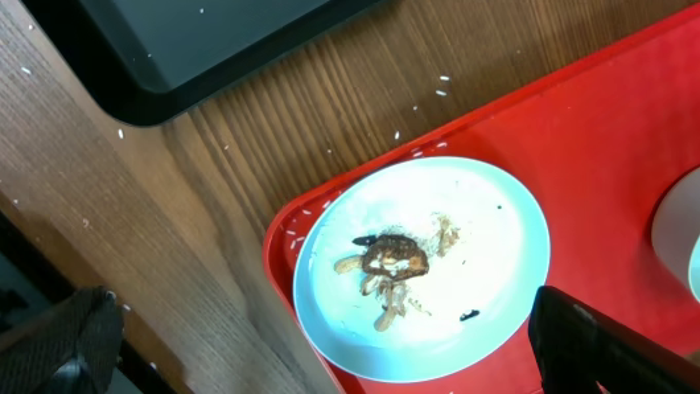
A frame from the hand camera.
Compared with the jaws, is the black tray at (144, 89) on the left or the right?
The black tray at (144, 89)? left.

Please find the distance between the light blue plate at (461, 188) and the gripper's fingertips. Measure in centimeters.
About 21.9 centimetres straight-line.

how much further forward from the jaw tips to the red tray at (631, 117)
Measure in centimeters.
Close to 21.3 centimetres.

Should the TCP slide left or right to align with the red tray at (631, 117)?
From what I can see, right.

